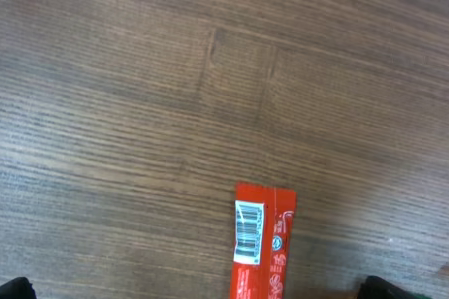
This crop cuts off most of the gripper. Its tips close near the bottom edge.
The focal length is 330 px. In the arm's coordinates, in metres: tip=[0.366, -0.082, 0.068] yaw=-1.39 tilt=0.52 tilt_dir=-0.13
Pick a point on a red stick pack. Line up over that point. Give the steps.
Red stick pack: at (265, 204)
Going straight down, the gripper lands at: (172, 248)
Offset right in the picture ~ 0.050 m
Offset up in the picture ~ 0.023 m
Picture right, in the arm's axes = (cos(yaw), sin(yaw)) = (cos(-1.39), sin(-1.39)) = (0.180, -0.984)
Picture up, in the arm's axes = (-sin(yaw), cos(yaw)) = (0.984, 0.180)
Move = offset right * picture right + offset up * picture up = 0.050 * (0.180, -0.984) + 0.023 * (0.984, 0.180) = (0.032, -0.045) m
Target = tip + move = (0.366, -0.082) + (0.032, -0.045) = (0.398, -0.127) m
Length of the move = sqrt(0.032**2 + (-0.045)**2) = 0.055 m
Lined up before the move (within 0.02 m)? 0.055 >= 0.02, so no
